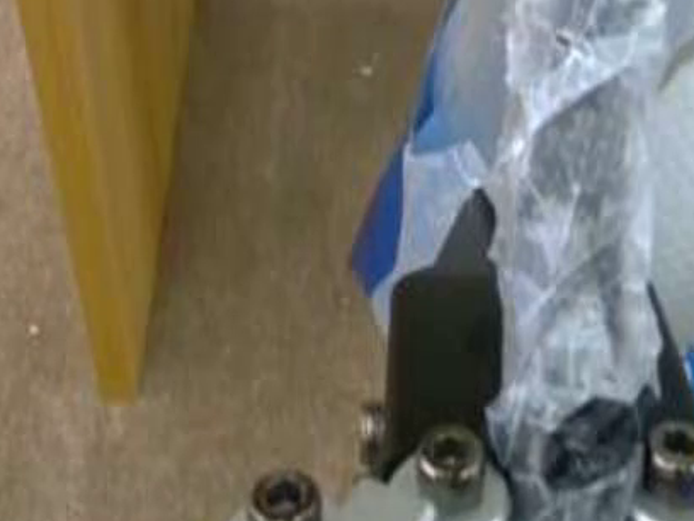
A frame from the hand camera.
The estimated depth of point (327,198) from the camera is 68.6cm.
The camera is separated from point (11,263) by 64.3cm.
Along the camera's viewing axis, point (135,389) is 58.4cm out.
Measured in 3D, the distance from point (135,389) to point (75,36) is 22.1cm.
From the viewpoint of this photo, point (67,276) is 63.6cm away.
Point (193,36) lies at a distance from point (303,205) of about 19.1cm.
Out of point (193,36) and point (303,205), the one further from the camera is point (193,36).
